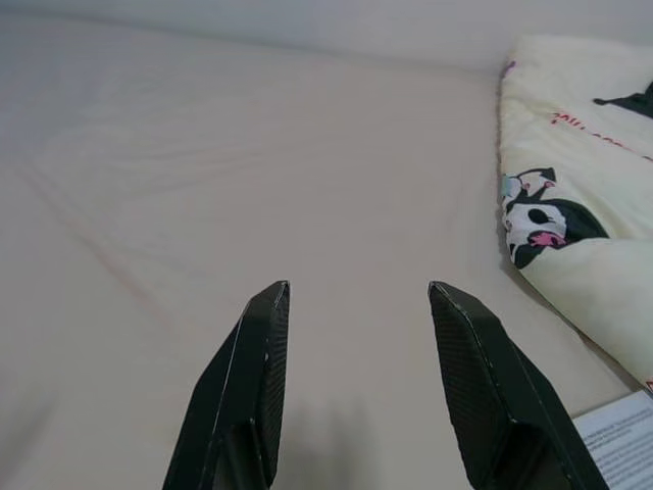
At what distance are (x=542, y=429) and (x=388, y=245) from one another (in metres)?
0.447

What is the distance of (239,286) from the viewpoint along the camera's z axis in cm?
46.3

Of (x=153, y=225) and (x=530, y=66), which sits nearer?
(x=153, y=225)

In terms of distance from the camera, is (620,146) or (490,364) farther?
(620,146)

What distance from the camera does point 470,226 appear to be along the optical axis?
53.5 centimetres

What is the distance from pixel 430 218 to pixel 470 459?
0.479 m

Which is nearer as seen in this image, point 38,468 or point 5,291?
point 38,468

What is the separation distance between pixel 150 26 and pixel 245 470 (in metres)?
1.072

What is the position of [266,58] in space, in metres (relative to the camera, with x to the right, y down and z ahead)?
(-0.126, -0.367, 0.843)

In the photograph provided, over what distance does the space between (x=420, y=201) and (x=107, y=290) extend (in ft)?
1.307

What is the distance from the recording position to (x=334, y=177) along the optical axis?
1.957 ft

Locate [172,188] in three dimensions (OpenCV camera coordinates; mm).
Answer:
(-212, -70, 567)

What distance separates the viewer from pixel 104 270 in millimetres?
473

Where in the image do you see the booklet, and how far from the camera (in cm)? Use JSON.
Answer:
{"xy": [621, 450], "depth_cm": 35.7}

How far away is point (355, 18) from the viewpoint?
0.837 m

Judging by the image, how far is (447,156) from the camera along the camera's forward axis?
25.15 inches

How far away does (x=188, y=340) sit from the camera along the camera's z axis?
418 mm

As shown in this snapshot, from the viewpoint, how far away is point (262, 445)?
2.76 inches

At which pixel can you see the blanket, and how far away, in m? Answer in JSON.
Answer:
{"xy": [581, 213], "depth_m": 0.470}
